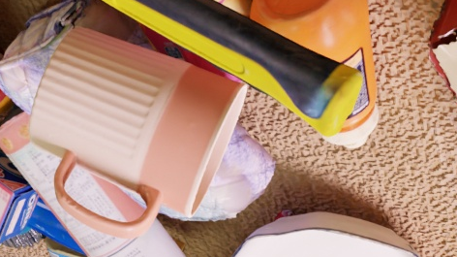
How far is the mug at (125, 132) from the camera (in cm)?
52.1
